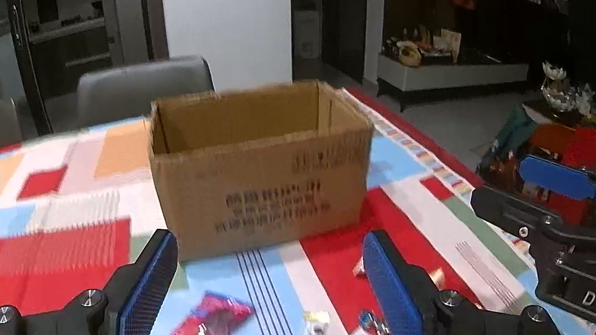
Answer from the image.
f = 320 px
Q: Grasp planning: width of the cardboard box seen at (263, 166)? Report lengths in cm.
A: 22.4 centimetres
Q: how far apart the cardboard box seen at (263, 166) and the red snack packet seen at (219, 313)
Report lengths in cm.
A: 15.2 centimetres
